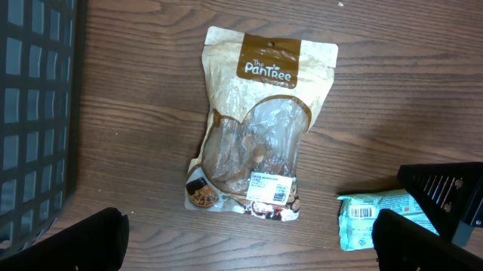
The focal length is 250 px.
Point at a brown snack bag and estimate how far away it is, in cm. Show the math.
Pixel: (269, 74)
Edge pixels: (247, 213), (271, 38)
Size in pixels = sqrt((271 - 247)**2 + (213 - 38)**2) = 177 px
Actual size ~ 21.6 cm
Depth = focal length * actual size / size in pixels = 250 * 21.6 / 177 = 30.5 cm
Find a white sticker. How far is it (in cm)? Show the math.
Pixel: (269, 189)
Edge pixels: (249, 185), (289, 191)
Size in pixels = sqrt((289 - 249)**2 + (191 - 185)**2) = 40 px
Actual size ~ 4.8 cm
Depth = focal length * actual size / size in pixels = 250 * 4.8 / 40 = 30.0 cm
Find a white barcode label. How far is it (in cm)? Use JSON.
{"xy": [359, 211], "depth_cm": 30.9}
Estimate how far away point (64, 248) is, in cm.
6.5
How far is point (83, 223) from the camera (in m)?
0.076
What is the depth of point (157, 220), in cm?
32.7
